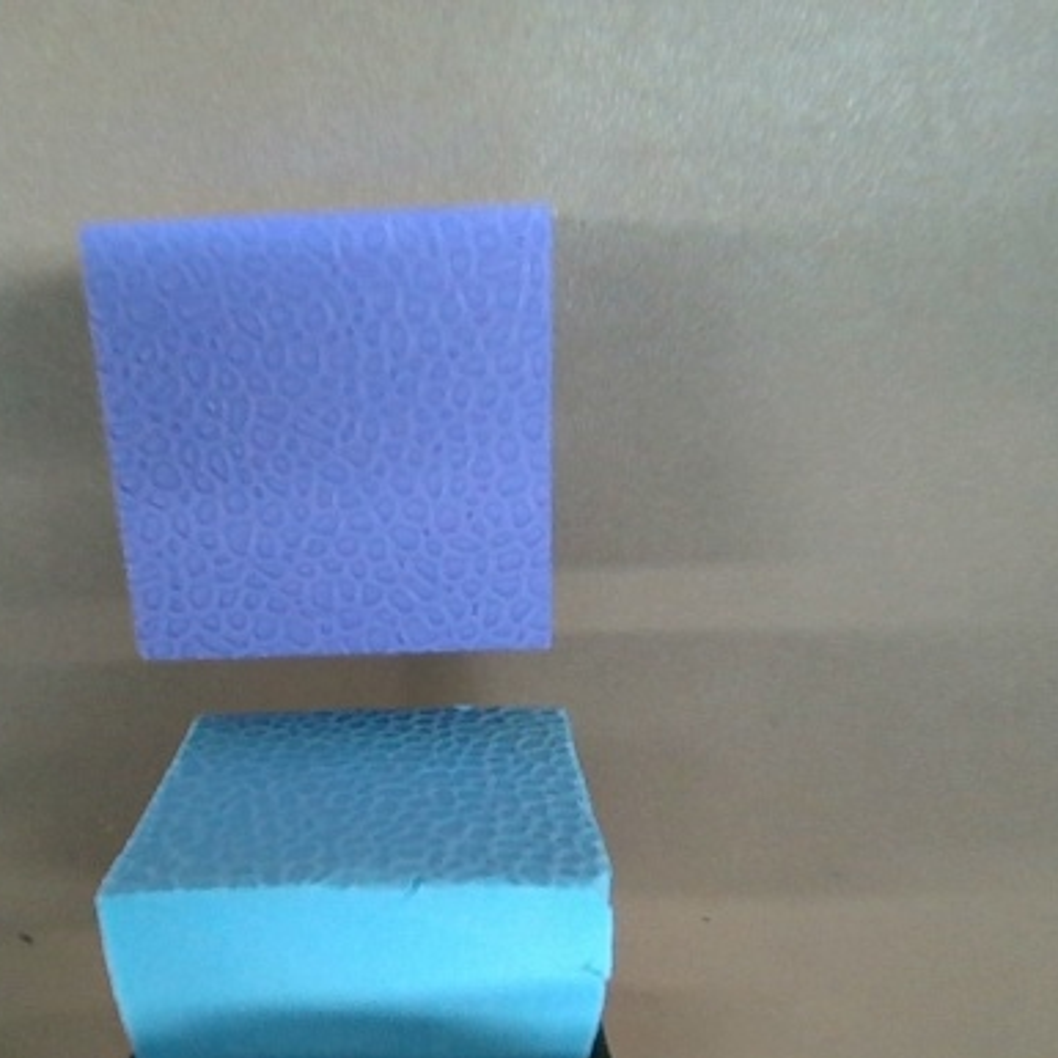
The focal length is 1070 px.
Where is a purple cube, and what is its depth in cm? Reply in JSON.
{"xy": [331, 430], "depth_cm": 14.7}
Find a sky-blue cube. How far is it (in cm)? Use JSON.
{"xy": [361, 990], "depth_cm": 12.8}
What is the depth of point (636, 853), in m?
0.24
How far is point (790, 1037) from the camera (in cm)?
26.0
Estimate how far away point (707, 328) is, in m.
0.20
